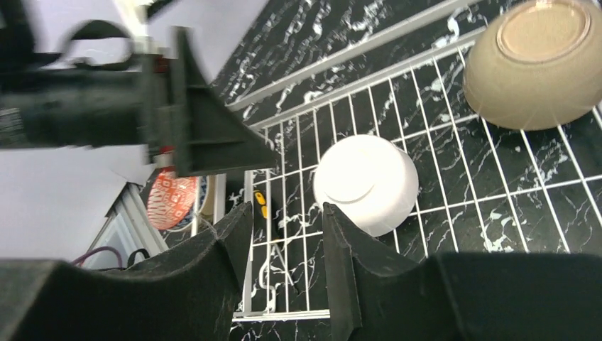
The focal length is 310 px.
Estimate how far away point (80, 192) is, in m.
0.63
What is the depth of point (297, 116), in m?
0.49
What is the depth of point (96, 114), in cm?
21.0
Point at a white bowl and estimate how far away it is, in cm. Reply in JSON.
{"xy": [365, 183], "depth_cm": 28.9}
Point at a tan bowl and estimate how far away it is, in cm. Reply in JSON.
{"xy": [540, 64], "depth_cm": 23.2}
